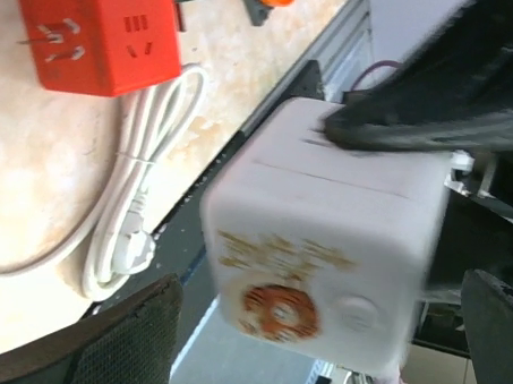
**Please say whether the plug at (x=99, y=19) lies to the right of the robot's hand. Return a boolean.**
False

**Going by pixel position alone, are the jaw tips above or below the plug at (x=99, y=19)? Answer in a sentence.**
In the frame, the jaw tips are below the plug at (x=99, y=19).

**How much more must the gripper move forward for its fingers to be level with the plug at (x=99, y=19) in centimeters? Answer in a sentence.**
Along the tool axis, the plug at (x=99, y=19) sits beyond the tool tip by 15.9 centimeters.

